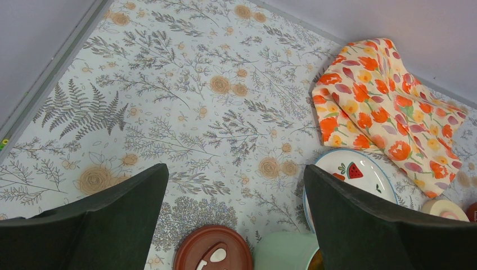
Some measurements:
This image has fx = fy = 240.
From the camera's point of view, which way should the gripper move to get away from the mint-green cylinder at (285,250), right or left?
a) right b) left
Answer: b
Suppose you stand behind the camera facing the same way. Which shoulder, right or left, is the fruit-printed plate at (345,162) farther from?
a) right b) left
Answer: b
